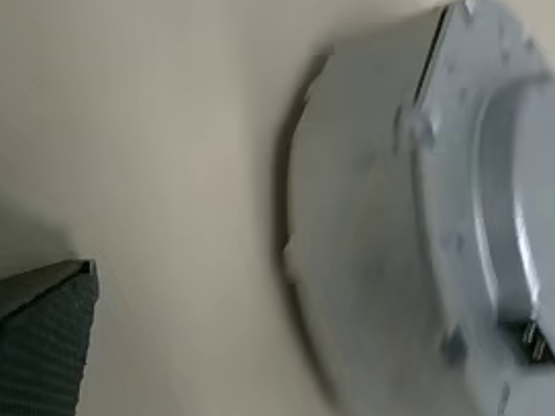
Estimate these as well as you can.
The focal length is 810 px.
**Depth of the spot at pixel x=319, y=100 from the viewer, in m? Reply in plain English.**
Along the camera's viewing axis, the spot at pixel x=319, y=100 is 0.142 meters out.

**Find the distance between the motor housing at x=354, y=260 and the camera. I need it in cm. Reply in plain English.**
Seen from the camera, the motor housing at x=354, y=260 lies at a depth of 12.9 centimeters.

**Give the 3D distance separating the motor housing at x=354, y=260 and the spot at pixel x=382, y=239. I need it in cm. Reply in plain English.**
The 3D distance between the motor housing at x=354, y=260 and the spot at pixel x=382, y=239 comes to 0.6 centimeters.

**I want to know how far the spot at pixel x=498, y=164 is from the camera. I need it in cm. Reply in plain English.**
The range from the camera to the spot at pixel x=498, y=164 is 13.0 centimeters.

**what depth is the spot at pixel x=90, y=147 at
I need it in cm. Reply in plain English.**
The depth of the spot at pixel x=90, y=147 is 11.0 centimeters.

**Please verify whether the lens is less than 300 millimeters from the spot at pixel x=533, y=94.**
Yes

